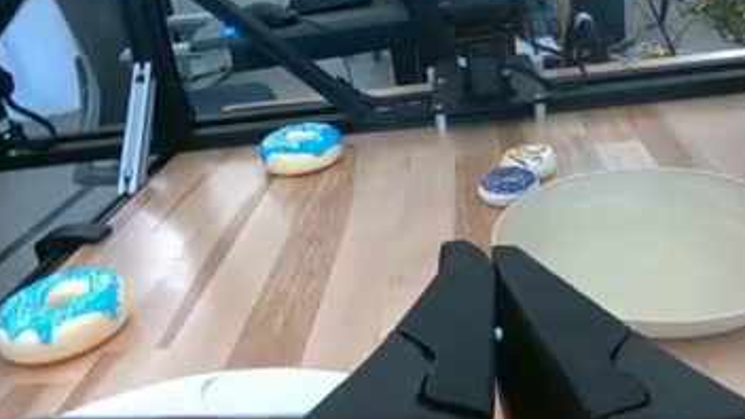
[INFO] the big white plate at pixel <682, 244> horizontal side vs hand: right
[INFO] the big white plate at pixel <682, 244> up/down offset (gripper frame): 6.2 inches down
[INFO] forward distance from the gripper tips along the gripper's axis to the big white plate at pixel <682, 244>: 12.1 inches
